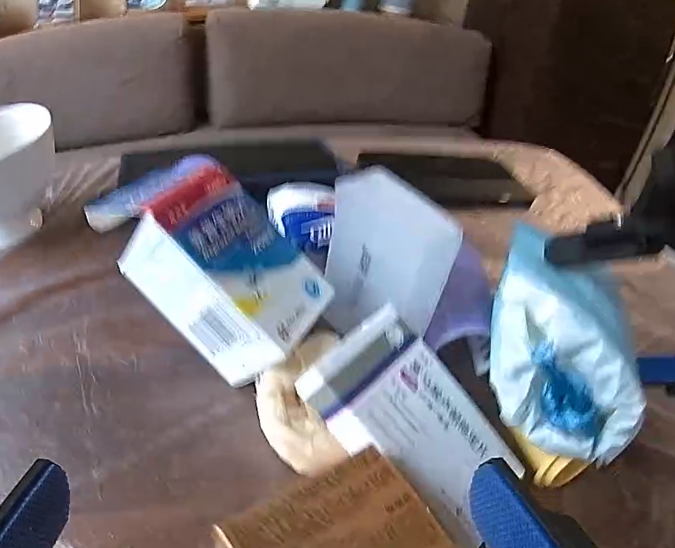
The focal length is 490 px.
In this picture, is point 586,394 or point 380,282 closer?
point 586,394

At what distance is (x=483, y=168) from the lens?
1.294ft

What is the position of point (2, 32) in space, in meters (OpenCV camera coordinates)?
(-0.934, -0.761, 1.042)

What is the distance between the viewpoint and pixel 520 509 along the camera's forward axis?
0.08 metres

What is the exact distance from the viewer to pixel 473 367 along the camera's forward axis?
8.80 inches

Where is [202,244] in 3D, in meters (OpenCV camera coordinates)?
(-0.050, -0.012, 0.178)

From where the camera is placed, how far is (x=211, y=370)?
205mm

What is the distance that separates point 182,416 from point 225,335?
4.0 cm

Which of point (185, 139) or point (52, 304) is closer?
point (52, 304)

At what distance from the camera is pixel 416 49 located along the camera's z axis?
1324 millimetres

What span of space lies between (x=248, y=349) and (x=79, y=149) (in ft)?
3.92

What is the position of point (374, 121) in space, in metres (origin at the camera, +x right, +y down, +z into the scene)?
(0.121, -0.464, 1.422)

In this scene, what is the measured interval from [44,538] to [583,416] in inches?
6.96

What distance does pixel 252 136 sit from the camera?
4.155ft

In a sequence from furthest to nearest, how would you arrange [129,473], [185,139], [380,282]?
[185,139], [380,282], [129,473]

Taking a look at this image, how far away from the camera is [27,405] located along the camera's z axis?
6.73 inches

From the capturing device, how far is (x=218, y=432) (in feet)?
0.60

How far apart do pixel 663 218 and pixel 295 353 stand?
14.8 cm

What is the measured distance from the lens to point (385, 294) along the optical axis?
19.9 cm

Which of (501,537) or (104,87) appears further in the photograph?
(104,87)

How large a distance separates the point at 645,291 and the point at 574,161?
4.999 feet

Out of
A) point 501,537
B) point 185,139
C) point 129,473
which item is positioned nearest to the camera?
point 501,537

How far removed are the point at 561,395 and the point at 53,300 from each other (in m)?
0.24
